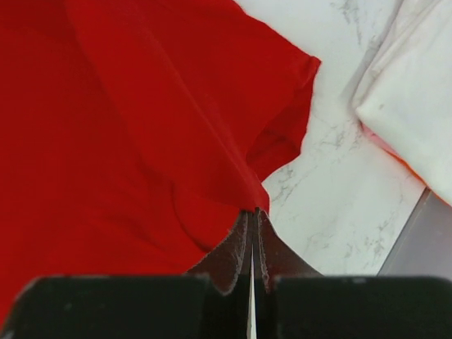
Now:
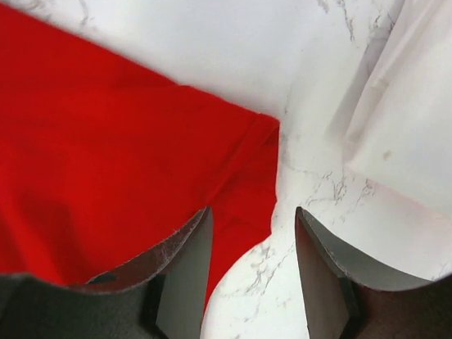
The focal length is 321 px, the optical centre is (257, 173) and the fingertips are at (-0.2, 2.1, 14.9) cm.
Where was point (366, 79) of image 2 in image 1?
[365, 69]
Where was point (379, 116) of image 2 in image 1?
[378, 84]
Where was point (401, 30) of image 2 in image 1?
[389, 43]
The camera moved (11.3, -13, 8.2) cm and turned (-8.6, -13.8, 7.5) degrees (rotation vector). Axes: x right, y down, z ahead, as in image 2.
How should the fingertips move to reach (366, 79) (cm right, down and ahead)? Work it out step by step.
In image 1: (365, 69)
Lens distortion: small
Without the rotation = (365, 69) rotated by (8.6, 13.8, -7.5) degrees = (451, -26)
Parallax in y = -26 - 79 = -105 px
Pixels from centre = -26 - 173 = -199 px
Depth = (focal length * move down - pixels from centre * move ahead) / parallax = (321 * (-13) - (-199) * 8.2) / (-105) = (-4173 - (-1631.8)) / (-105) = -2541.2 / (-105) = 24.2 cm
Right of the camera = (x - centre x) * depth / focal length = (366 - 257) * 24.2 / 321 = 8.2 cm
Down from the camera = (y - centre y) * depth / focal length = (79 - 173) * 24.2 / 321 = -7.1 cm
From the fingertips = (right, down, depth) - fingertips = (8.2, -7.1, 24.2) - (-0.2, 2.1, 14.9) = (8.4, -9.2, 9.3) cm
If I closed now, would that point be between the fingertips? no
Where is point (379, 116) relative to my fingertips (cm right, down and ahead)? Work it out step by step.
In image 1: (378, 84)
Lens distortion: small
Without the rotation = (378, 84) rotated by (8.6, 13.8, -7.5) degrees = (469, -11)
Parallax in y = -11 - 116 = -127 px
Pixels from centre = -11 - 173 = -184 px
Depth = (focal length * move down - pixels from centre * move ahead) / parallax = (321 * (-13) - (-184) * 8.2) / (-127) = (-4173 - (-1508.8)) / (-127) = -2664.2 / (-127) = 21.0 cm
Right of the camera = (x - centre x) * depth / focal length = (379 - 257) * 21.0 / 321 = 8.0 cm
Down from the camera = (y - centre y) * depth / focal length = (116 - 173) * 21.0 / 321 = -3.7 cm
From the fingertips = (right, down, depth) - fingertips = (8.0, -3.7, 21.0) - (-0.2, 2.1, 14.9) = (8.2, -5.8, 6.1) cm
If I closed now, would that point be between the fingertips? no
